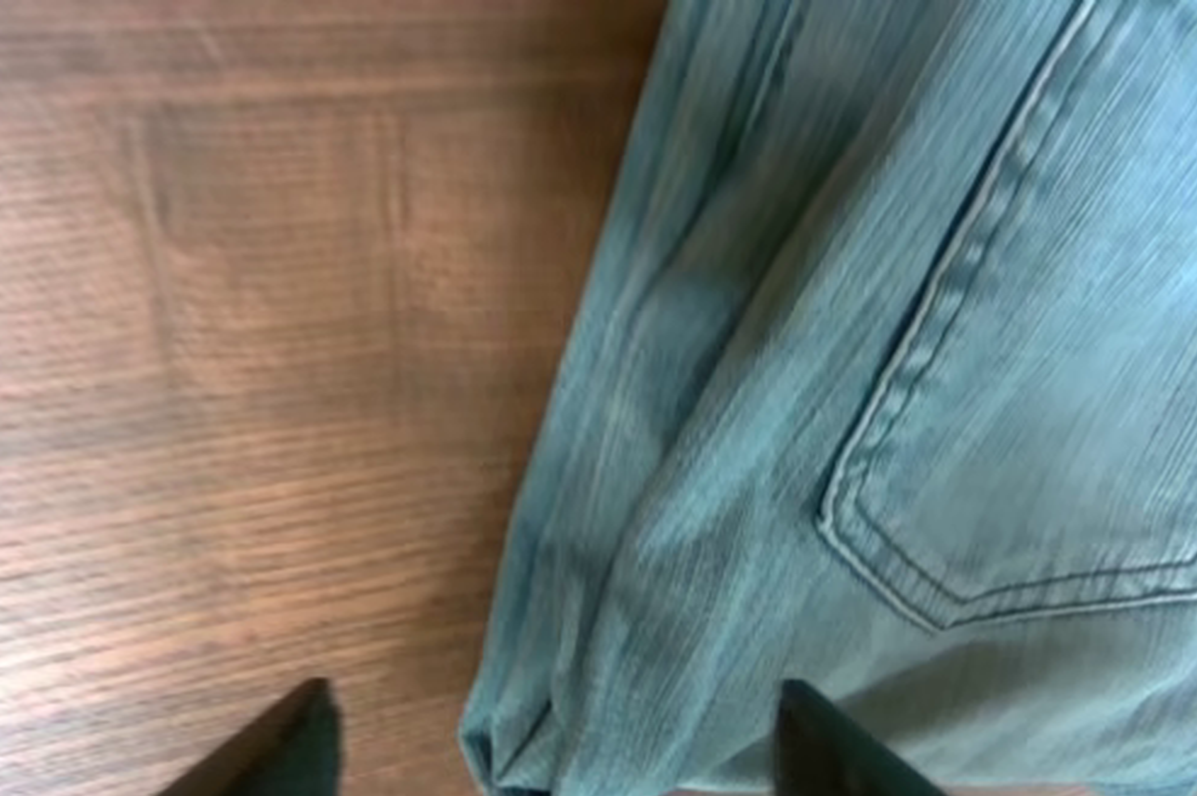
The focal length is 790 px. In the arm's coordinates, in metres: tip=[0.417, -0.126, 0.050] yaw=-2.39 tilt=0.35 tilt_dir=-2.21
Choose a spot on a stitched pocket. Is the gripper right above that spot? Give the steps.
Stitched pocket: pixel (1098, 421)
Going straight down, the gripper lands at: (447, 495)
Error right in the picture ≈ 0.139 m
Error up in the picture ≈ 0.007 m
Picture right, in the arm's axes = (cos(yaw), sin(yaw)) = (cos(-2.39), sin(-2.39)) = (-0.731, -0.683)
Picture up, in the arm's axes = (-sin(yaw), cos(yaw)) = (0.683, -0.731)
Move = error right × picture right + error up × picture up = 0.139 × (-0.731, -0.683) + 0.007 × (0.683, -0.731) = (-0.097, -0.100) m
Goal = tip + move = (0.417, -0.126) + (-0.097, -0.100) = (0.320, -0.226) m
Distance to move = √((-0.097)² + (-0.100)²) = 0.139 m
Lined up (within 0.02 m)? 0.139 ≥ 0.02, so no
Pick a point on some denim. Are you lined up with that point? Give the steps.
Denim: pixel (931, 481)
Going straight down, the gripper lands at: (447, 495)
Error right in the picture ≈ 0.094 m
Error up in the picture ≈ 0.000 m
Picture right, in the arm's axes = (cos(yaw), sin(yaw)) = (cos(-2.39), sin(-2.39)) = (-0.731, -0.683)
Picture up, in the arm's axes = (-sin(yaw), cos(yaw)) = (0.683, -0.731)
Move = error right × picture right + error up × picture up = 0.094 × (-0.731, -0.683) + 0.000 × (0.683, -0.731) = (-0.069, -0.064) m
Goal = tip + move = (0.417, -0.126) + (-0.069, -0.064) = (0.348, -0.190) m
Distance to move = √((-0.069)² + (-0.064)²) = 0.094 m
Lined up (within 0.02 m)? 0.094 ≥ 0.02, so no
